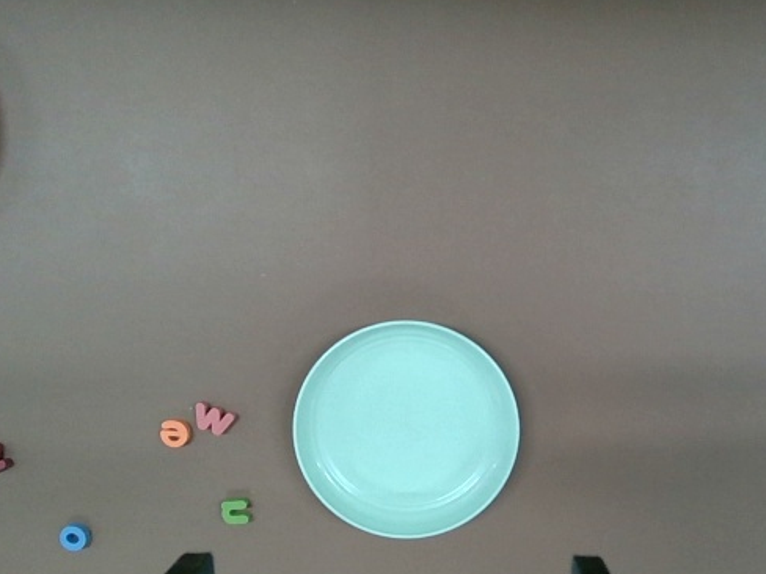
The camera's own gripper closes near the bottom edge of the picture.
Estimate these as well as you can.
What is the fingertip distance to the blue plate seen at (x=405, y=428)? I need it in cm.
approximately 39 centimetres
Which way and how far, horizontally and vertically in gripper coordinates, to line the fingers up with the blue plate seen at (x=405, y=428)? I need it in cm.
2 centimetres to the left, 6 centimetres down
